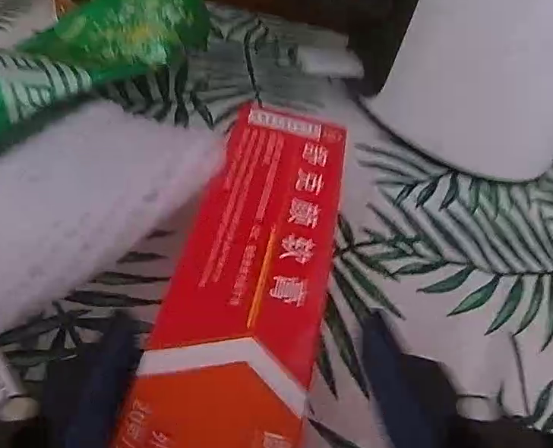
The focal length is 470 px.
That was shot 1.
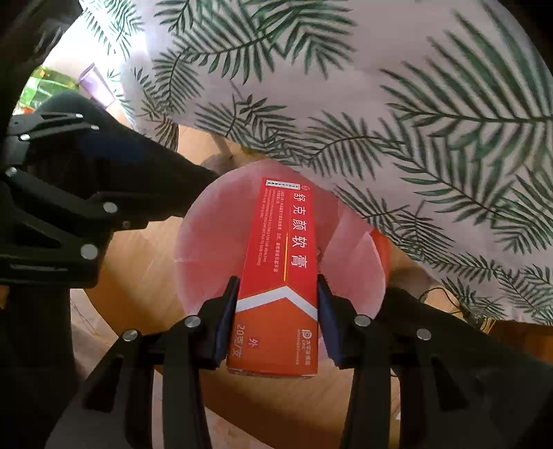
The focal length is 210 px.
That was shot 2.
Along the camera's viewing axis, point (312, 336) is 8.7 cm out.
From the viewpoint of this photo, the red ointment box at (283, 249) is 12.0 cm away.
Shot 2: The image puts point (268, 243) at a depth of 12.1 cm.
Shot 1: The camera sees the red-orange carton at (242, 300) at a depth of 11.7 cm.
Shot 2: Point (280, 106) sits 16.4 cm from the camera.
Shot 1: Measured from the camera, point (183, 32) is 19.6 cm away.
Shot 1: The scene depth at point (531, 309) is 17.1 cm.
